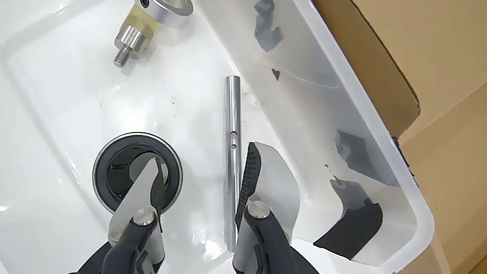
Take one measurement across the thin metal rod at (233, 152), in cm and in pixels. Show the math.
Actual size ≈ 15.9 cm
Endpoints: (232, 251), (234, 75)
Apparent size = √((234 − 232)² + (251 − 75)²) = 176 px
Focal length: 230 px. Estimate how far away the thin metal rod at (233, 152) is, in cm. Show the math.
Depth = focal length × actual size ÷ apparent size = 230 × 15.9 ÷ 176 = 20.8 cm
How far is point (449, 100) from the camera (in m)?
0.165
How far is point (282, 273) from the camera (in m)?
0.071
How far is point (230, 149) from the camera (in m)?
0.208
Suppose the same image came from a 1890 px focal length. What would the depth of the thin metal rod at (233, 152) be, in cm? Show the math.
Depth = focal length × actual size ÷ apparent size = 1890 × 15.9 ÷ 176 = 170.7 cm
